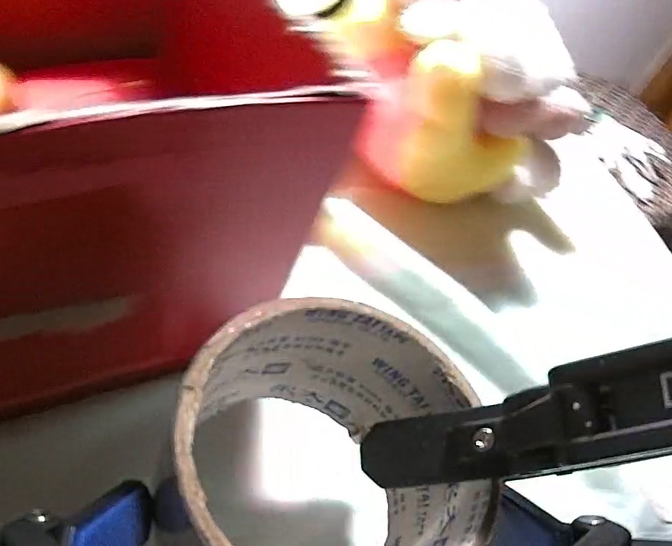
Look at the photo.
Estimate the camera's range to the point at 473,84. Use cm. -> 26.6 cm
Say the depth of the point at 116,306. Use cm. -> 16.1 cm
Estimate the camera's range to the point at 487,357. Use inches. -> 10.7 in
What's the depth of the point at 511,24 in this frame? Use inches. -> 10.2 in
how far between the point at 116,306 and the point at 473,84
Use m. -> 0.203 m
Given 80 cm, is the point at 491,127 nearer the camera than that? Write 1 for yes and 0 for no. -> 1
